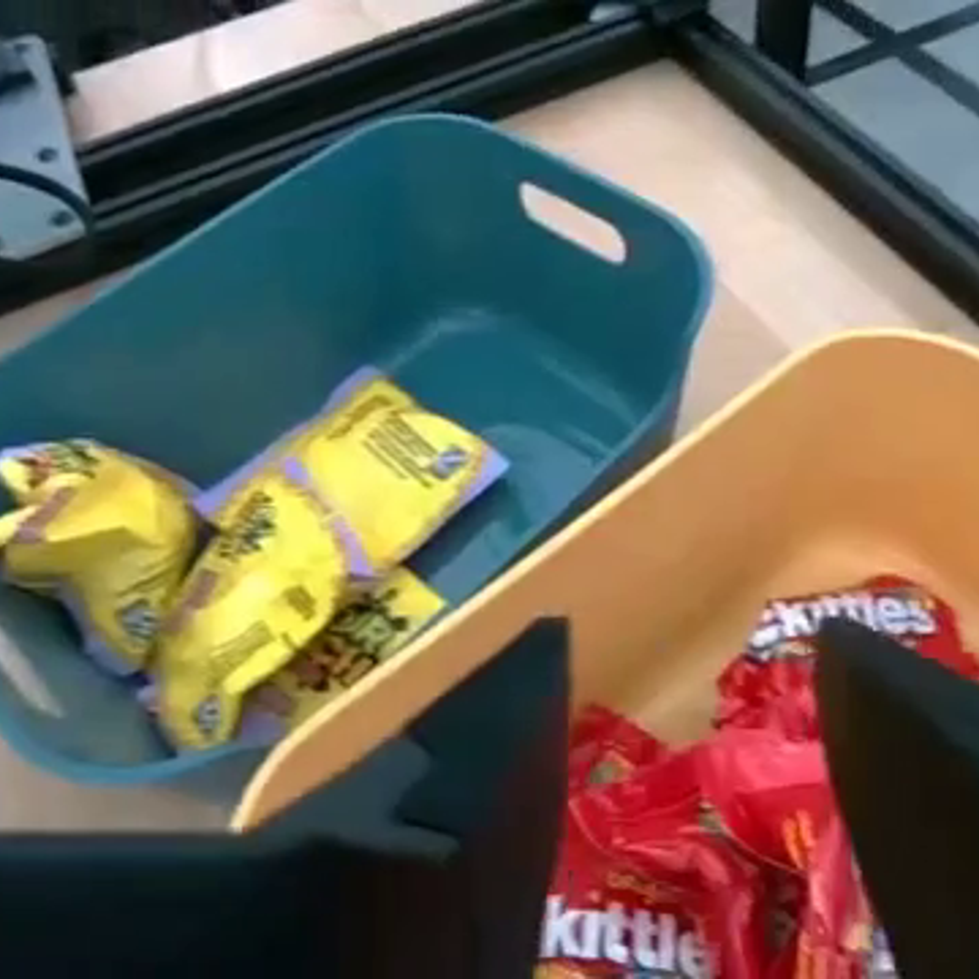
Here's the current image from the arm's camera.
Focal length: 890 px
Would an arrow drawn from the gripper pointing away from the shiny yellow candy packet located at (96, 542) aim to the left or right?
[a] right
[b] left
a
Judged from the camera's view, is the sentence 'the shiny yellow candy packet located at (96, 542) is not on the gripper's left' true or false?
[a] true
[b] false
b
